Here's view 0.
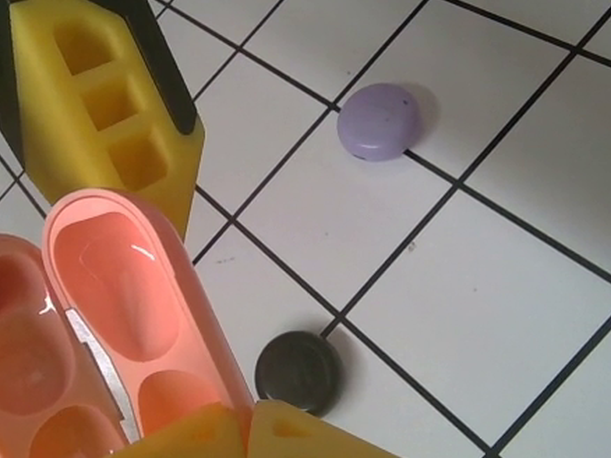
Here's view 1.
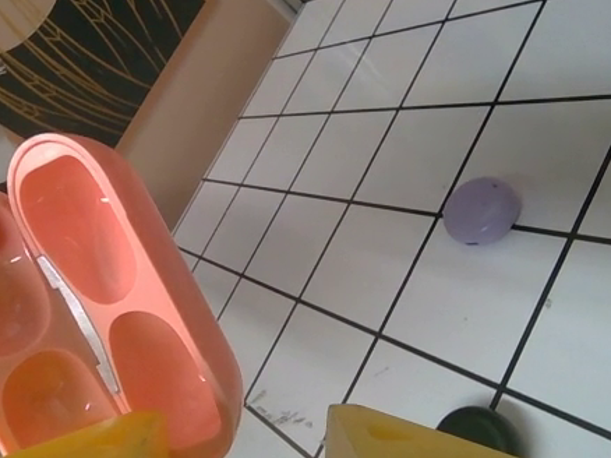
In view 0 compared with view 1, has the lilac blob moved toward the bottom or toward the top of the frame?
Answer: Toward the top.
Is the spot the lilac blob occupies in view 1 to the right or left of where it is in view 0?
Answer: Right.
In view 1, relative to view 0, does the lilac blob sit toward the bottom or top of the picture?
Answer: Bottom.
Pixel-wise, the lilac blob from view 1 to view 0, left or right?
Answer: Left.
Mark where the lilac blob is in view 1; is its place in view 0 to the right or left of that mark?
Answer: Left.
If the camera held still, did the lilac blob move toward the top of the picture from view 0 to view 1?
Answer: No.
